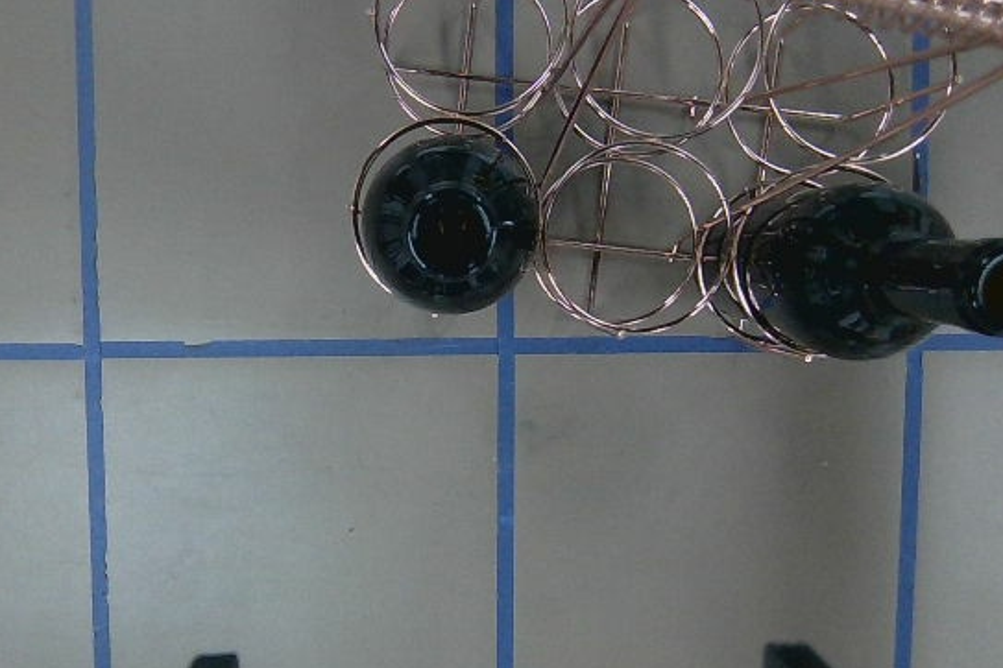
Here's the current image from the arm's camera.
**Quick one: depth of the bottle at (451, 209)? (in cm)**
24.0 cm

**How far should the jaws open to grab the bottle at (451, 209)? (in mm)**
69 mm

